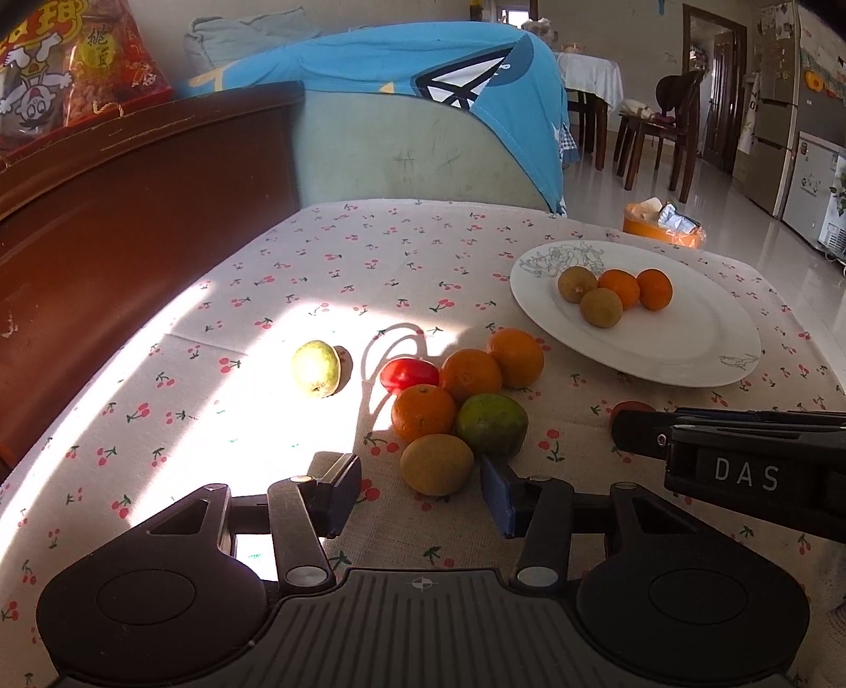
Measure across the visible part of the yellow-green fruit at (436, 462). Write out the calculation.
Actual span ≈ 2.6 cm
Endpoints: (436, 434), (436, 496)
Span in pixels = 496 - 434 = 62 px
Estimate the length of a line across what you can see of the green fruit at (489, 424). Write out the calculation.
Actual span ≈ 3.1 cm
Endpoints: (456, 424), (527, 426)
Span in pixels = √((527 - 456)² + (426 - 424)²) = 71 px
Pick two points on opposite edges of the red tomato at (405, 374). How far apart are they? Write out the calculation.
Actual span ≈ 3.0 cm
Endpoints: (379, 380), (436, 367)
Span in pixels = √((436 - 379)² + (380 - 367)²) = 58 px
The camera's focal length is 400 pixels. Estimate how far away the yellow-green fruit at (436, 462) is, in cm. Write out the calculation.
Distance = focal length × actual span / span in pixels = 400 × 2.6 / 62 = 16.8 cm
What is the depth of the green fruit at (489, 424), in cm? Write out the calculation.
Distance = focal length × actual span / span in pixels = 400 × 3.1 / 71 = 17.5 cm
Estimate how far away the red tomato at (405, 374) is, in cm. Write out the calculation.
Distance = focal length × actual span / span in pixels = 400 × 3.0 / 58 = 20.7 cm
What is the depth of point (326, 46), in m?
0.341
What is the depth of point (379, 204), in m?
0.446
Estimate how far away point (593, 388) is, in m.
0.215
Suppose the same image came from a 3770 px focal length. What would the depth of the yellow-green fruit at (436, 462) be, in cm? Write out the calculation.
Distance = focal length × actual span / span in pixels = 3770 × 2.6 / 62 = 158.1 cm
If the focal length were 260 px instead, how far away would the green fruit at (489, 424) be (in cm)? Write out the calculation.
Distance = focal length × actual span / span in pixels = 260 × 3.1 / 71 = 11.4 cm
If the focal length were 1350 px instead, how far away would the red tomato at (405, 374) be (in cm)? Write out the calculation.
Distance = focal length × actual span / span in pixels = 1350 × 3.0 / 58 = 69.8 cm
